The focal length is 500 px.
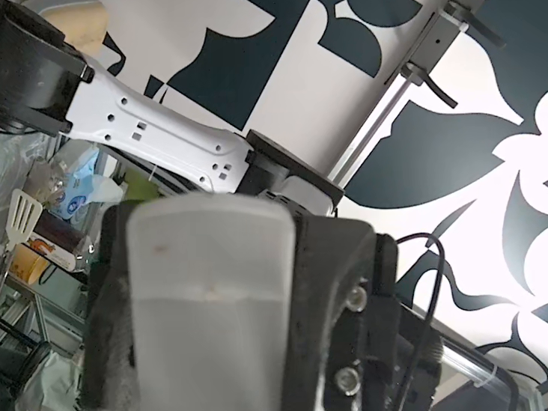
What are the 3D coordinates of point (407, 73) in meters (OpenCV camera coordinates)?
(0.154, -0.147, 0.644)

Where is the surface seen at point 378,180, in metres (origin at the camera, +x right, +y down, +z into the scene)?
(0.145, -0.032, 0.766)

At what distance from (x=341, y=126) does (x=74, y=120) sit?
41.6 centimetres

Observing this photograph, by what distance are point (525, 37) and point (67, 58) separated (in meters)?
0.518

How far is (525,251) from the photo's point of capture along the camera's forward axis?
30.55 inches

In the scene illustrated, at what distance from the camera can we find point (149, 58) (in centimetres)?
74.6

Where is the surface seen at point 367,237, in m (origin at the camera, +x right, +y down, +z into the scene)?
(0.024, 0.008, 0.142)

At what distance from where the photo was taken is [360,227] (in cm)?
14.7

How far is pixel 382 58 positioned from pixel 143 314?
649 mm

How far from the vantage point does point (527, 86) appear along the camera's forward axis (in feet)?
2.180

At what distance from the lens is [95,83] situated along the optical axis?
41.4cm

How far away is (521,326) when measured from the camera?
33.09 inches

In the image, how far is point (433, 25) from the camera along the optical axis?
61.9 centimetres

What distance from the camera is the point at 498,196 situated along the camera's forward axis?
743mm

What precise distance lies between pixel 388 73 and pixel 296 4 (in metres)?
0.146

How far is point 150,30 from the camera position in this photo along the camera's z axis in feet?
2.366

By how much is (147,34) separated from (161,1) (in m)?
0.052
